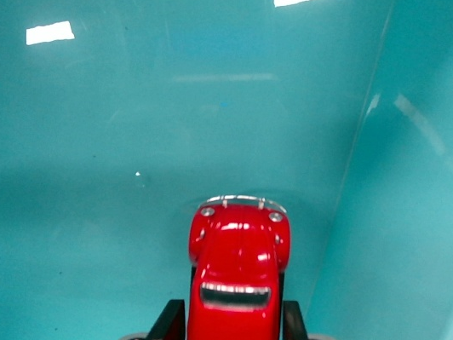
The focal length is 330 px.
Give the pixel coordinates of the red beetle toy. x=237, y=282
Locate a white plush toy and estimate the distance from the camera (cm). This image doesn't seem to have a white plush toy in it.
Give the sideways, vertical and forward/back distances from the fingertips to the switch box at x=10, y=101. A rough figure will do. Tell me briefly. There isn't a switch box in this view.
